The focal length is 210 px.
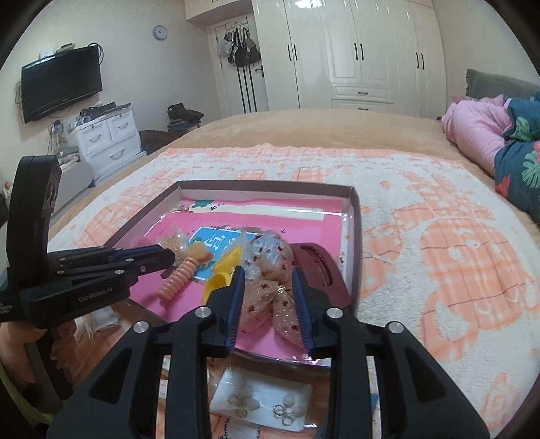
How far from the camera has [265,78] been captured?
213.1 cm

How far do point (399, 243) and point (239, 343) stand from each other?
0.197 m

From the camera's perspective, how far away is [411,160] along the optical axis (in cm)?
40.3

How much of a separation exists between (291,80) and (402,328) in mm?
2669

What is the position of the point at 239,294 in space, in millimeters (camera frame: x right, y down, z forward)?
(-14, 36, 100)

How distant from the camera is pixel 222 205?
1.066 feet

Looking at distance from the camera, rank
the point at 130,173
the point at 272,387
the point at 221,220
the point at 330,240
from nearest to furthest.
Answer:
the point at 272,387 < the point at 330,240 < the point at 221,220 < the point at 130,173

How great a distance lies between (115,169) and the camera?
3.893 ft

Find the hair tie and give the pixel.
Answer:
(178, 276)

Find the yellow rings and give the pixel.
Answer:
(224, 270)

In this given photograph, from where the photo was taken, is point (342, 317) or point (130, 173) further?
point (130, 173)

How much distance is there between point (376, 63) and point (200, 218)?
2.610 metres

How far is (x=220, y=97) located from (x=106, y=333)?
353.9 cm

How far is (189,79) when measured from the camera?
2170 mm

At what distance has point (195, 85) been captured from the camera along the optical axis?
231.6 cm

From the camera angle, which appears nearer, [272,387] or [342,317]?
[342,317]

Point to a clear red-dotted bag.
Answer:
(270, 266)

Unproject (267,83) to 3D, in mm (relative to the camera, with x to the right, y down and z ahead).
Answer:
(-12, -1716, 2164)

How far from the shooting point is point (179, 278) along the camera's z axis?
0.634ft

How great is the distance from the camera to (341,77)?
187.0 cm
